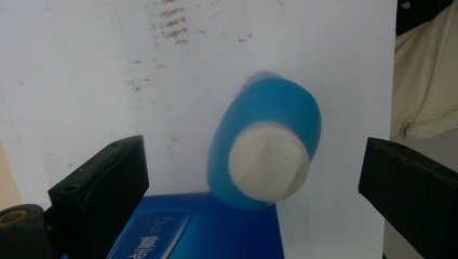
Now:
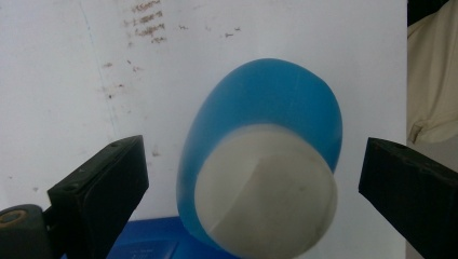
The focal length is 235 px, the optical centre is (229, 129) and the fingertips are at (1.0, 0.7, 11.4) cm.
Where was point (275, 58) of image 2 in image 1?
[280, 63]
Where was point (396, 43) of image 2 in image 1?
[383, 54]
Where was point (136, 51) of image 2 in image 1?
[162, 50]
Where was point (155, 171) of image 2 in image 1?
[172, 154]
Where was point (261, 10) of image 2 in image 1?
[270, 20]
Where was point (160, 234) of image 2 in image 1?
[178, 206]
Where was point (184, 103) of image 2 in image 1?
[200, 96]
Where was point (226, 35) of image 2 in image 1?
[239, 40]
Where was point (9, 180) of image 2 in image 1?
[48, 157]
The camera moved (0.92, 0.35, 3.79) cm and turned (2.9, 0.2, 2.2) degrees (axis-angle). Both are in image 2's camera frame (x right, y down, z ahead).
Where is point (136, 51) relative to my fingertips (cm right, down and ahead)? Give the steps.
In image 1: (162, 50)
Lens distortion: small
Corrected for the turn = (162, 50) rotated by (-2.9, -0.2, -2.2) degrees = (159, 66)
Shift in x = 159 - 136 = 23 px
Pixels from centre = 159 - 229 = -70 px
Depth = (focal length * move right - pixels from centre * move ahead) / shift = (235 * 0.92 - (-70) * 3.79) / 23 = (216.2 - (-265.3)) / 23 = 481.5 / 23 = 20.9 cm
Right of the camera ≈ -8.3 cm
Down from the camera ≈ -7.1 cm
Offset = (right, down, depth) - fingertips = (-8.3, -7.1, 20.9) - (1.0, 0.7, 11.4) = (-9.3, -7.8, 9.5) cm
Between the fingers? no
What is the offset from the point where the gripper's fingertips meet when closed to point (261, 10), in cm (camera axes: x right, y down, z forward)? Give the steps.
In image 1: (270, 20)
Lens distortion: small
Corrected for the turn = (270, 20) rotated by (-2.9, -0.2, -2.2) degrees = (264, 33)
Shift in y = 33 - 10 = 23 px
Pixels from centre = 33 - 129 = -96 px
Depth = (focal length * move down - pixels from centre * move ahead) / shift = (235 * 0.35 - (-96) * 3.79) / 23 = (82.25 - (-363.84)) / 23 = 446.09 / 23 = 19.4 cm
Right of the camera ≈ 2.7 cm
Down from the camera ≈ -10.0 cm
Offset = (right, down, depth) - fingertips = (2.7, -10.0, 19.4) - (1.0, 0.7, 11.4) = (1.7, -10.7, 8.0) cm
Between the fingers? no
